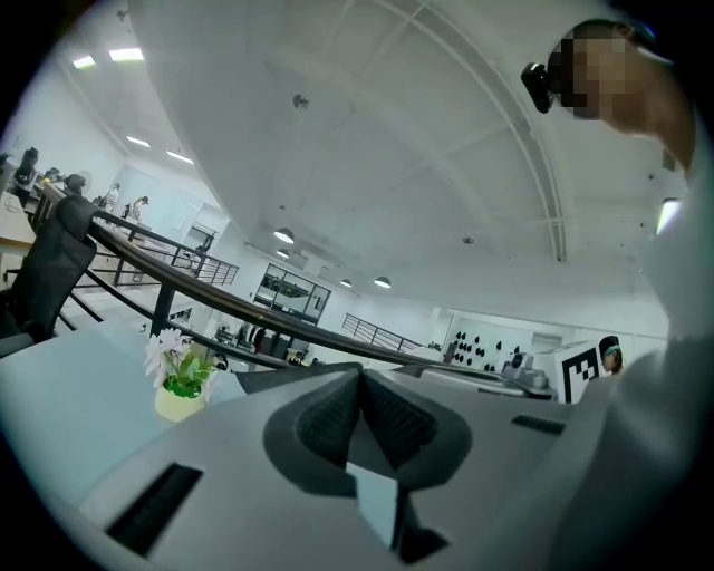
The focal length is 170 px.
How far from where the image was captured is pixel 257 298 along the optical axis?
6659 millimetres

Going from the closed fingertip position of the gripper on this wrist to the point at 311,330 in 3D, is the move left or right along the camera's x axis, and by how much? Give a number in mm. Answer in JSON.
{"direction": "left", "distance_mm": 227}

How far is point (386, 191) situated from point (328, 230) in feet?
8.89

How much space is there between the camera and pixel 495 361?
4.00 m

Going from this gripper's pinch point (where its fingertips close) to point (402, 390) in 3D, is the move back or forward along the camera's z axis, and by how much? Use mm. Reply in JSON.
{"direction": "back", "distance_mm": 35}

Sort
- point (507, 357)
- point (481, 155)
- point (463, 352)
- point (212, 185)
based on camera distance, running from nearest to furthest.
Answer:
1. point (481, 155)
2. point (212, 185)
3. point (507, 357)
4. point (463, 352)

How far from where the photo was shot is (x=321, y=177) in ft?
10.50

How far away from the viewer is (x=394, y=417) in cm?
7.0

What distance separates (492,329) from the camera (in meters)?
4.47

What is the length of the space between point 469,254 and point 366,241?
2944 mm

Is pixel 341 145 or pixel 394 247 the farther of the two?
pixel 394 247

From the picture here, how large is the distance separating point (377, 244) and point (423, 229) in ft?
5.50

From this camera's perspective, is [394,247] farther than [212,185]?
Yes

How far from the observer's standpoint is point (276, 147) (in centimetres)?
258.7

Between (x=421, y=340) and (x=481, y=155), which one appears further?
(x=421, y=340)

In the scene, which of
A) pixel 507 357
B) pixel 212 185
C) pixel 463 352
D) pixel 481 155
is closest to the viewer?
pixel 481 155

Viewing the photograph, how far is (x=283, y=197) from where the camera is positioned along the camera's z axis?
4205 mm

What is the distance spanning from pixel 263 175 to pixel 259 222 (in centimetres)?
253.3

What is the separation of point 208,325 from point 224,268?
236.4 centimetres

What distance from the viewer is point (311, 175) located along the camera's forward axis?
3208 mm

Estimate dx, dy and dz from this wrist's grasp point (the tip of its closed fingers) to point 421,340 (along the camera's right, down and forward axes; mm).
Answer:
(1910, 1607, 4710)

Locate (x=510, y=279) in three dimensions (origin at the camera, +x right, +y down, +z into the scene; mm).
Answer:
(3295, -148, 2920)

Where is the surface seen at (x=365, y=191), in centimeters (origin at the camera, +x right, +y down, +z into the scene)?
(15.4, -198.0, 323.8)

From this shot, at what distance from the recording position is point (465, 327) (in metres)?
5.23

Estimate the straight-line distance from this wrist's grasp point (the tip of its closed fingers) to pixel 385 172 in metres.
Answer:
3.27

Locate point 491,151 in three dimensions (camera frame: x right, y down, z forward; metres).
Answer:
(1.702, -1.728, 1.461)

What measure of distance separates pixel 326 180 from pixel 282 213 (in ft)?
8.13
